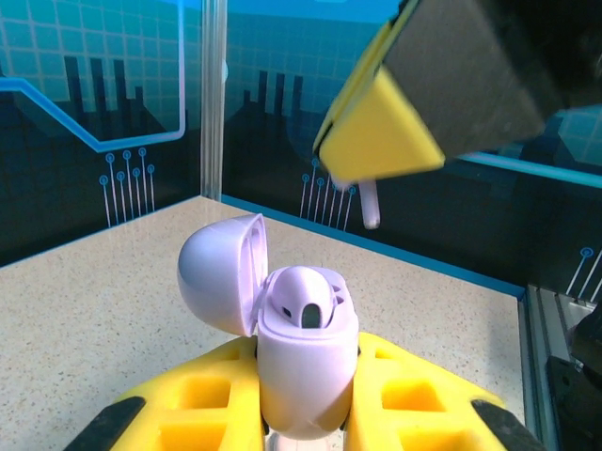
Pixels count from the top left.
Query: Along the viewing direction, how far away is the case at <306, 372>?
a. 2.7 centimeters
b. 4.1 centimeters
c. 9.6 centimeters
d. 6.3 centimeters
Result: d.
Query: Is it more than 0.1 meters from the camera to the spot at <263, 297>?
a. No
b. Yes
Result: a.
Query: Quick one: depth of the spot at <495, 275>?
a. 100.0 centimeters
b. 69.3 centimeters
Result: b.
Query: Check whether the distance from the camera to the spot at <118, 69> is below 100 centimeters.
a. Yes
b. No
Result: a.
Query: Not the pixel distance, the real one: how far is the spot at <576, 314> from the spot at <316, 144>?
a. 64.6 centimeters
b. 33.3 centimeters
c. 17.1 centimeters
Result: a.
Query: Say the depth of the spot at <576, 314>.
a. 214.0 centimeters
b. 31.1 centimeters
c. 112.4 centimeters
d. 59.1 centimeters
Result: d.
